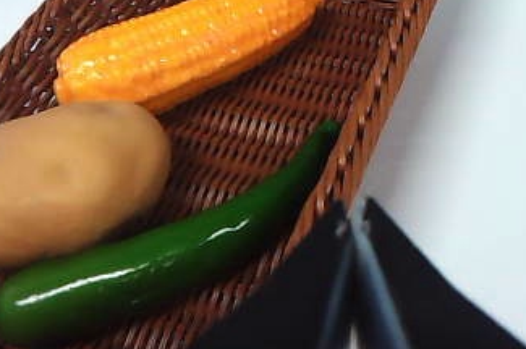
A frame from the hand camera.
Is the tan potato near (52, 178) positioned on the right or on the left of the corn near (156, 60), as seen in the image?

Left

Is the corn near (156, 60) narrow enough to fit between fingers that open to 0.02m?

No

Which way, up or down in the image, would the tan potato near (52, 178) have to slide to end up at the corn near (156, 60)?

Up

